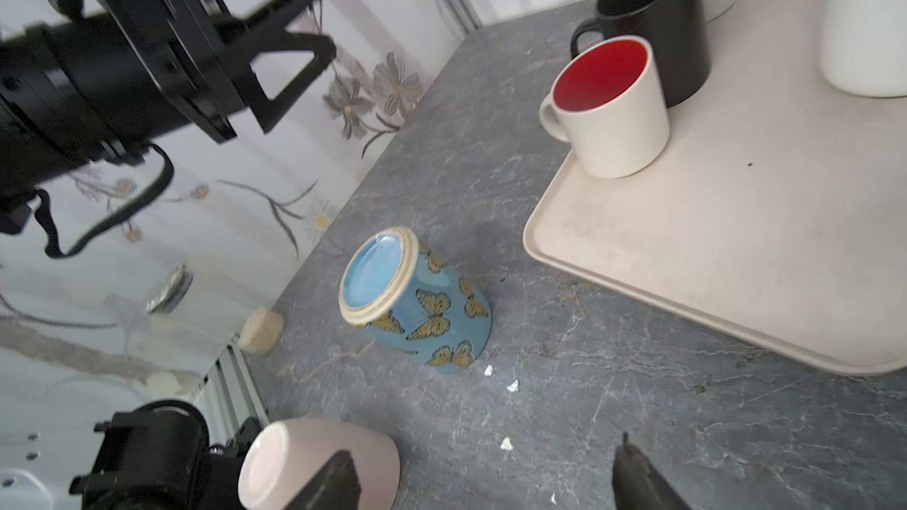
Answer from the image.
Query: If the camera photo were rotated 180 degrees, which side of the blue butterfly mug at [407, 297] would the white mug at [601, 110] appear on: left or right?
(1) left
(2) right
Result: 1
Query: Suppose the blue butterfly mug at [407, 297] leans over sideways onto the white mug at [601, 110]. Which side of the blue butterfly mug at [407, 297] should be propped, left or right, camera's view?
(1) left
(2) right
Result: 2
